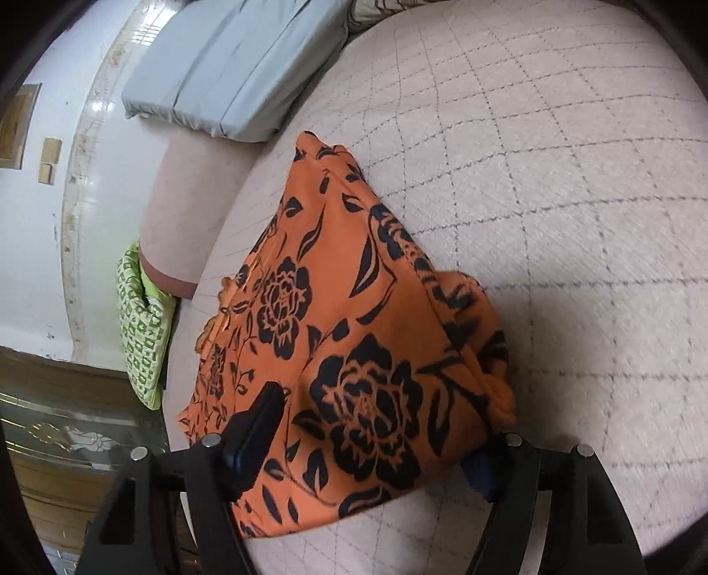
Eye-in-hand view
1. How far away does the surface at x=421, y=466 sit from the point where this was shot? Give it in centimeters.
8.0 centimeters.
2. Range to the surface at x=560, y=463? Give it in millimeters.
55 millimeters.
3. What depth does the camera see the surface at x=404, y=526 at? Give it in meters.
0.098 meters.
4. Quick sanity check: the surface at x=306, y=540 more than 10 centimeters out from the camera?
Yes.
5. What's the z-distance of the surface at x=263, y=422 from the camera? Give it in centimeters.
8.8 centimeters.
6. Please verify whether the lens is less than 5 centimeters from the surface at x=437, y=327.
No.
